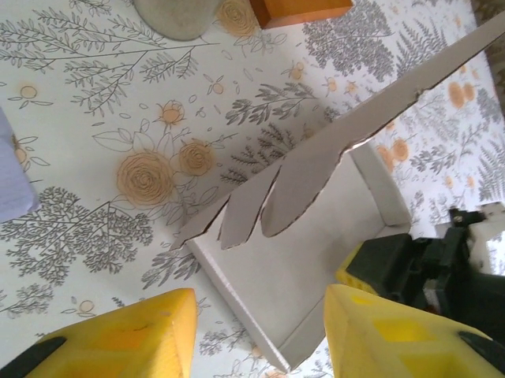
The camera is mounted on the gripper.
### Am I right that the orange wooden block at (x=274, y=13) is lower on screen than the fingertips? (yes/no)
No.

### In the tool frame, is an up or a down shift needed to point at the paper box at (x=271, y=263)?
Move down.

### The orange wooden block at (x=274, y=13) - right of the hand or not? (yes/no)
Yes

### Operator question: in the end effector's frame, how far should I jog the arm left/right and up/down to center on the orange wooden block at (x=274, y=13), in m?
Move 0.014 m right and 0.095 m up.

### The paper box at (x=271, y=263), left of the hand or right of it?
For the paper box at (x=271, y=263), it's right.

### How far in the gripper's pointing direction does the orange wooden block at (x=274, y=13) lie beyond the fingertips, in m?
Around 0.249 m to go.

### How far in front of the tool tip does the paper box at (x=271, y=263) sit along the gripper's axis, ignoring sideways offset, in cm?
Something like 14.0 cm.

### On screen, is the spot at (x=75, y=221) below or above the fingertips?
The spot at (x=75, y=221) appears above the fingertips in the image.

